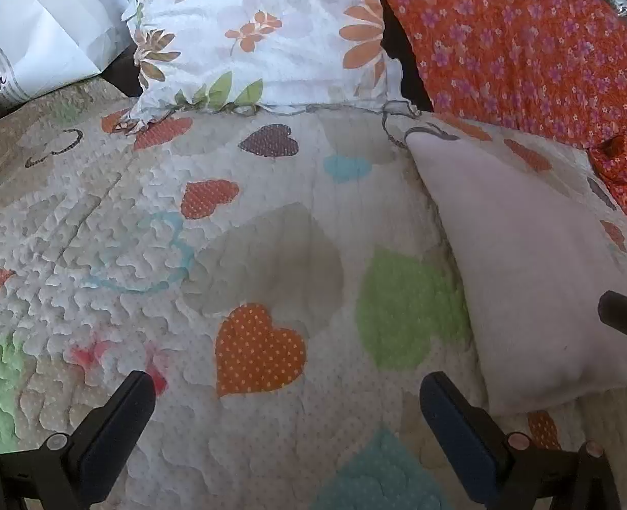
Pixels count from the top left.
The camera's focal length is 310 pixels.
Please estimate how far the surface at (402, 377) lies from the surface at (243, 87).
41.0 cm
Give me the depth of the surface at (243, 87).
39.2 cm
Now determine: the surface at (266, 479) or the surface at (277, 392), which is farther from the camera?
The surface at (277, 392)
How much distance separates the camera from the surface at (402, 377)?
16.3 cm
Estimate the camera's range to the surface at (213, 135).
36.4 cm
